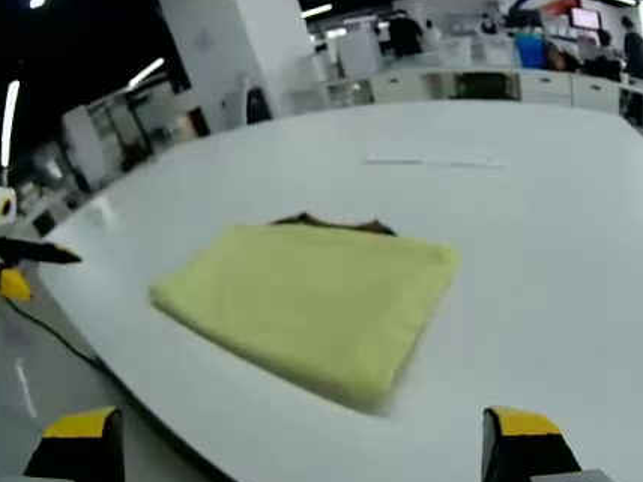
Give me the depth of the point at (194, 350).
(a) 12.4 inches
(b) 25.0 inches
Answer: (a) 12.4 inches
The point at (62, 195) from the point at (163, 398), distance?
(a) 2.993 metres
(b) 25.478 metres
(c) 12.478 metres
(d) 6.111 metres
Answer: (d) 6.111 metres
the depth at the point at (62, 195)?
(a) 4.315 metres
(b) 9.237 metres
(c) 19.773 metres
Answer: (a) 4.315 metres
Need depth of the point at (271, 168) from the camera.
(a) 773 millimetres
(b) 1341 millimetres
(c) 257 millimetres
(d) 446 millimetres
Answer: (a) 773 millimetres
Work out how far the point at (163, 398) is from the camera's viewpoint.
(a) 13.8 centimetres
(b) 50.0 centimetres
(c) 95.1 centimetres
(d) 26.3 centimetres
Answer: (d) 26.3 centimetres
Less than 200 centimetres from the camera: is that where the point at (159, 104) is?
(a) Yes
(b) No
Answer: (b) No
